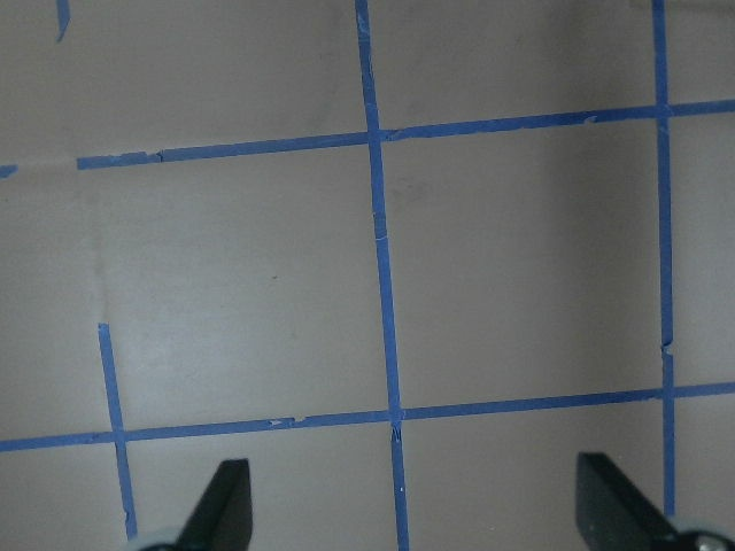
distance between the spot at pixel <155, 490> and the spot at pixel <177, 440> (inches):
2.1
estimated depth of the spot at pixel <188, 425> (inches):
18.7
depth at the spot at pixel <526, 315> (inches):
18.1
